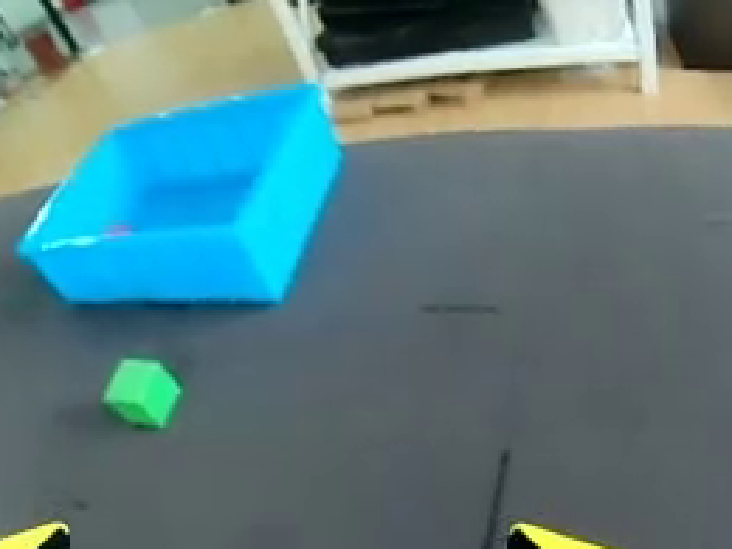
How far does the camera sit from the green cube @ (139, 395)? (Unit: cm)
Somewhere near 35.2 centimetres.
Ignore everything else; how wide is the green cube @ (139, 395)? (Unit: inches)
Probably around 1.9 inches.
